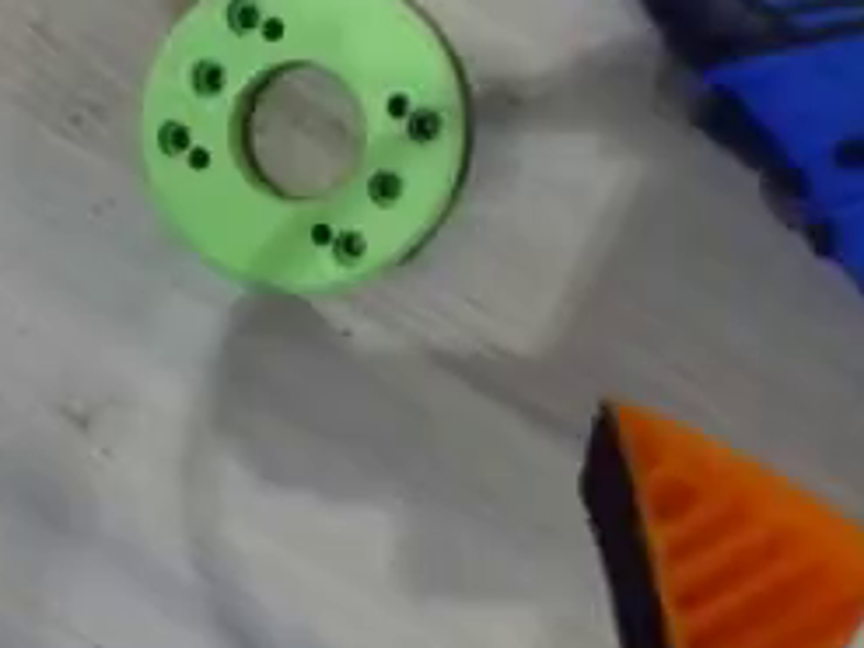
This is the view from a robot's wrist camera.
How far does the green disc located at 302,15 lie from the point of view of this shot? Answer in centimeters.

34.3

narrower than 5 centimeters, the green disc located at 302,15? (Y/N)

N

